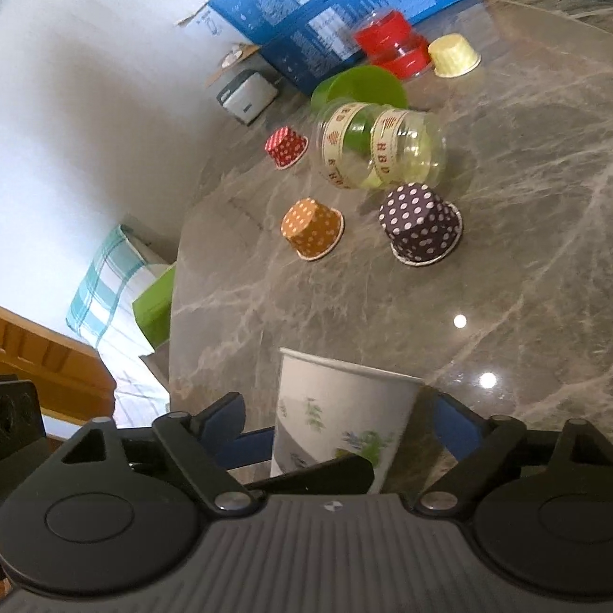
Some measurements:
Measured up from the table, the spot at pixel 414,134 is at 1.8 inches.
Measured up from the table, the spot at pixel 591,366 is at 0.0 inches.
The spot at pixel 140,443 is 5.5 inches above the table.
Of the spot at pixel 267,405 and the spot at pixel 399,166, the spot at pixel 267,405 is lower.
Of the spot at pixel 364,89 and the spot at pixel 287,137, the spot at pixel 287,137 is lower.
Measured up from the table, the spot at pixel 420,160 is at 1.1 inches.
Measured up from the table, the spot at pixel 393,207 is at 1.2 inches.
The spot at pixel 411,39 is 1.4 inches above the table.
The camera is 6.9 inches above the table.
